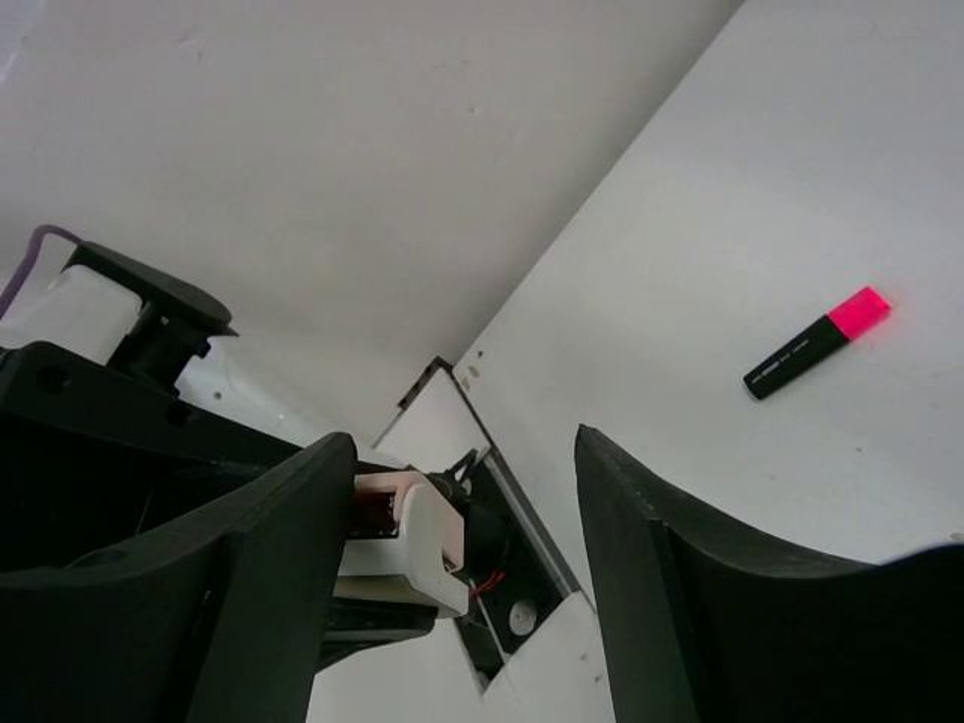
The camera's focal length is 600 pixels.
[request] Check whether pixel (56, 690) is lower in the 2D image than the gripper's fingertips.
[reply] Yes.
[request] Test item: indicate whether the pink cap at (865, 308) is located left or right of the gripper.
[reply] Right.
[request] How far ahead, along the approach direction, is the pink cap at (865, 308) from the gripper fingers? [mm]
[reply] 202 millimetres.
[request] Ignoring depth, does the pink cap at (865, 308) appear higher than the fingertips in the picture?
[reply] Yes.
